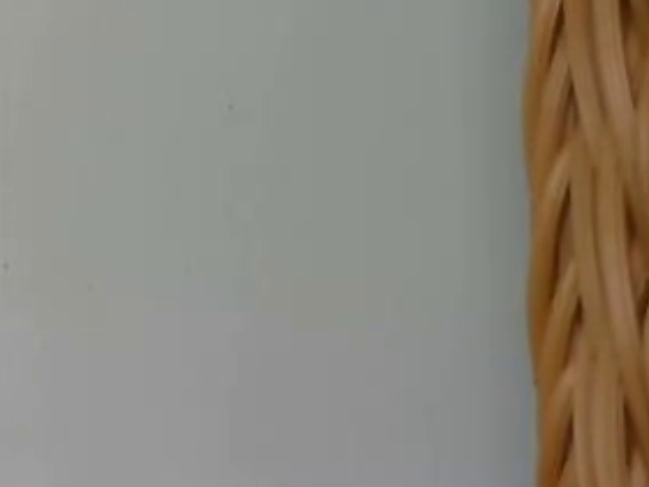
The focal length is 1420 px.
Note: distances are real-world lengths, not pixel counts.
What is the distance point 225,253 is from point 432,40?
78 mm

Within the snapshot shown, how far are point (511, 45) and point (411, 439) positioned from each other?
9.9 cm

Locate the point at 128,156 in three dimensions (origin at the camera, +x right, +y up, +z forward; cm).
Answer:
(-3.8, 1.7, 27.7)

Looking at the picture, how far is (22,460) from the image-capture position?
0.260 meters

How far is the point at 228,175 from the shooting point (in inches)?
11.37

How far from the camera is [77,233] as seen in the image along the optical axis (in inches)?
10.61

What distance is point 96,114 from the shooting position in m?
0.274

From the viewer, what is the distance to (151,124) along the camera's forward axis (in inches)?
11.04

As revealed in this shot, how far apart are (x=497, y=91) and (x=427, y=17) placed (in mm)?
25

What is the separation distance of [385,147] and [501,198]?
0.110 feet

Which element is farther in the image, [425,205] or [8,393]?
[425,205]

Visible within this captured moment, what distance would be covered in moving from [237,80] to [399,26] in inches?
1.87

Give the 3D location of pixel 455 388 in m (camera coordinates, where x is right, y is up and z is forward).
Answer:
(0.029, -0.032, 0.316)

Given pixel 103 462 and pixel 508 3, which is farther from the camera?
pixel 508 3

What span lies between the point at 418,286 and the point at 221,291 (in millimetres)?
51

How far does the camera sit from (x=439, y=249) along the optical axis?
0.318 meters

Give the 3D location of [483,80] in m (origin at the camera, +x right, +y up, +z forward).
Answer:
(0.037, 0.038, 0.333)

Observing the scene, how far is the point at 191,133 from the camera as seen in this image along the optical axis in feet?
0.935

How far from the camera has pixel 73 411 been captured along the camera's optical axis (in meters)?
0.266

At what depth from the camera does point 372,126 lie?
31.3cm
